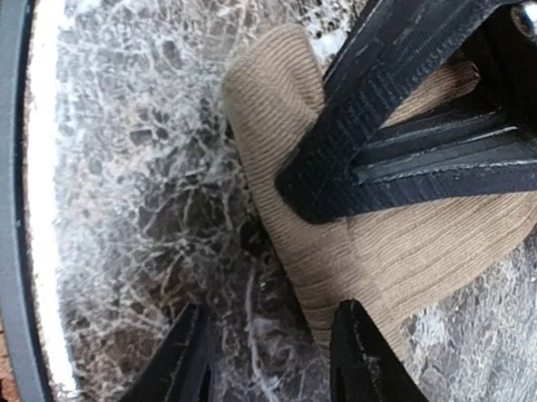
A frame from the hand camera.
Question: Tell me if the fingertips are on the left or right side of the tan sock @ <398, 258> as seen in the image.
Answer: Left.

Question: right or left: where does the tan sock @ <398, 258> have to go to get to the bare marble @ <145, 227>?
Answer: Left.

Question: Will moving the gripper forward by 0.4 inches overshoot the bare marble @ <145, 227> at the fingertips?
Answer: No.

